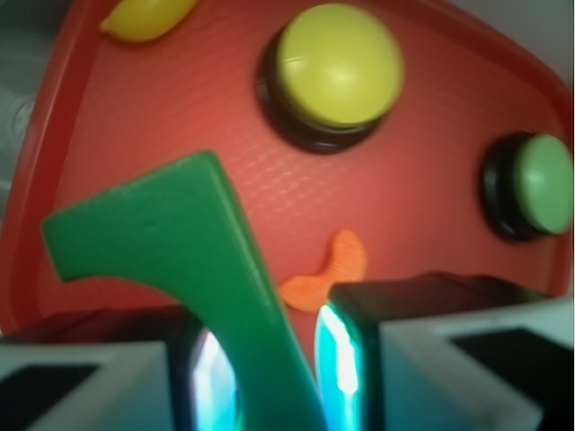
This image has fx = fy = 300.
Please tell me the depth of the green button at (544, 184) as seen from the camera. Measure in centimeters. Reply in plain English.
From where the picture was taken, the green button at (544, 184) is about 19.0 centimeters away.
Taking 44 centimeters as the threshold, is the surface at (406, 202) beyond it from the camera? Reply YES or NO.
NO
Range to the surface at (240, 24) (centimeters)? Reply in plain English.
The distance between the lens and the surface at (240, 24) is 18.0 centimeters.
What's the depth of the surface at (420, 83) in this frame (centimeters)? Reply in plain English.
Seen from the camera, the surface at (420, 83) lies at a depth of 20.5 centimeters.
